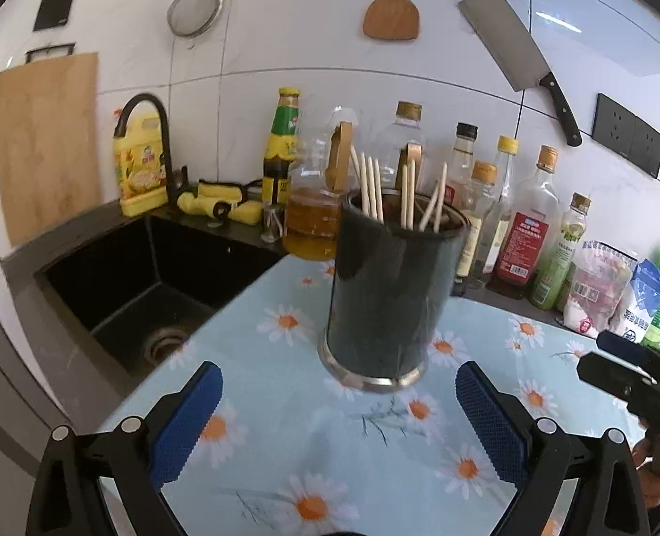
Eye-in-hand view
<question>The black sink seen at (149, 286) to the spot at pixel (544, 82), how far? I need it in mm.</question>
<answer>931 millimetres</answer>
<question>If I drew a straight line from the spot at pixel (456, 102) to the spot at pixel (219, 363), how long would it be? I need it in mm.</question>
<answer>499 millimetres</answer>
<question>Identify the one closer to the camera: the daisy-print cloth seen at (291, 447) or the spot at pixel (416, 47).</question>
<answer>The daisy-print cloth seen at (291, 447)</answer>
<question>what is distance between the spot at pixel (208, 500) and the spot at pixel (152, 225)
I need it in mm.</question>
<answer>622 millimetres</answer>
